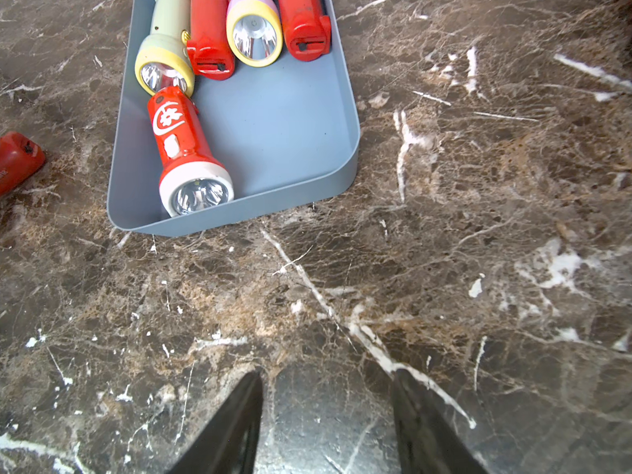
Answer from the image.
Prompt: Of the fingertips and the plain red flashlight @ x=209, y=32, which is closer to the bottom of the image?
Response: the fingertips

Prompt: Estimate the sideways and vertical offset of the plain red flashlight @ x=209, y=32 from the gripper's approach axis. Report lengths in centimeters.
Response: left: 10.1cm, then up: 12.8cm

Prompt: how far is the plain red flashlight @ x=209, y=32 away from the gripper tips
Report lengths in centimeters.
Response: 26.7cm

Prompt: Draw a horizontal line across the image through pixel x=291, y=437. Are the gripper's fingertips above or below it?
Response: above

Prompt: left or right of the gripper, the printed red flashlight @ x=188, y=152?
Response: left

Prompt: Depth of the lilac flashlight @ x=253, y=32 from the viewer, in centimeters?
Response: 22.2cm

